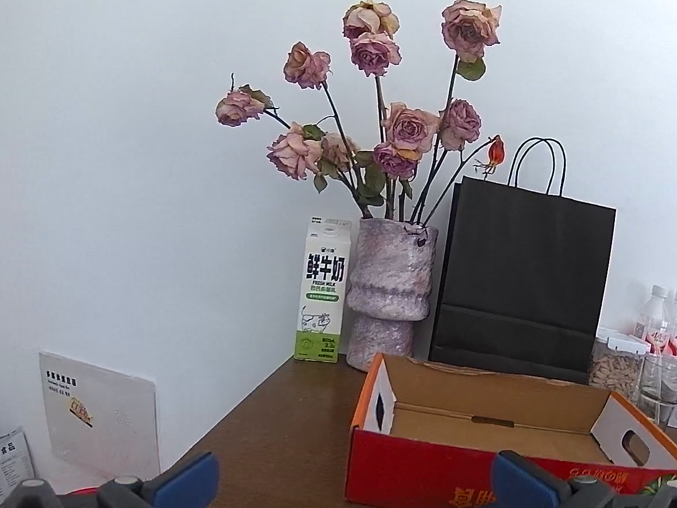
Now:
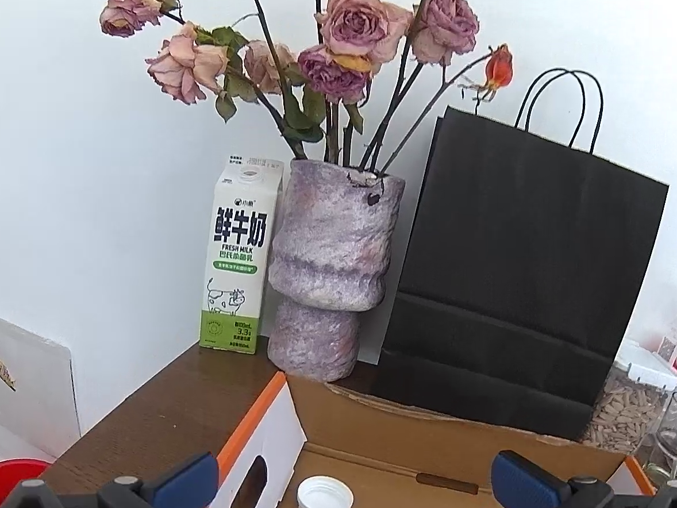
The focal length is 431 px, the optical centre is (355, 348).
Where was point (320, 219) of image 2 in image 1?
[387, 258]
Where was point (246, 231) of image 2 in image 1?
[330, 271]
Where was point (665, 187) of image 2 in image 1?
[613, 210]
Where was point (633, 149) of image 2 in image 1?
[593, 188]
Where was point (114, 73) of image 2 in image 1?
[195, 151]
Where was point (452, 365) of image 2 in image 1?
[483, 353]
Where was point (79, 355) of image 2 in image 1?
[163, 388]
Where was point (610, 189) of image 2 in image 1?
[575, 219]
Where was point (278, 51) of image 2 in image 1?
[348, 142]
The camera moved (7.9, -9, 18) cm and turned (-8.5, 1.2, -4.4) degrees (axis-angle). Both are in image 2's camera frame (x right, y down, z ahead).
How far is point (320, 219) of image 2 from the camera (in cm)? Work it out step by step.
Same point in image 1: (387, 258)
Lens distortion: small
With the camera's turn undone = (387, 258) rotated by (8.5, -1.2, 4.4) degrees = (389, 191)
Parallax in x = 389 − 320 = 69 px
Pixels from centre = 389 − 355 = 34 px
Depth = (focal length × move right − pixels from centre × move ahead) / parallax = (431 × 7.9 − 34 × 18) / 69 = (3404.9 − 612) / 69 = 2792.9 / 69 = 40.5 cm
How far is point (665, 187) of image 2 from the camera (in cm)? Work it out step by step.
Same point in image 1: (613, 210)
Lens distortion: too large to triangulate
Estimated depth ≈ 32.2 cm
